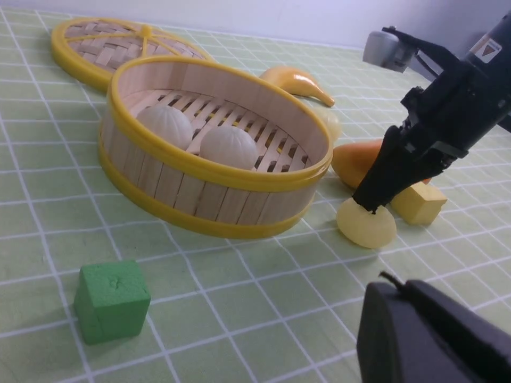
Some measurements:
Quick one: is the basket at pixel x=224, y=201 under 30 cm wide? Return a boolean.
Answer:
true
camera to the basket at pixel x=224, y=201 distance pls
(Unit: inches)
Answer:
The basket at pixel x=224, y=201 has a depth from the camera of 14.9 in.
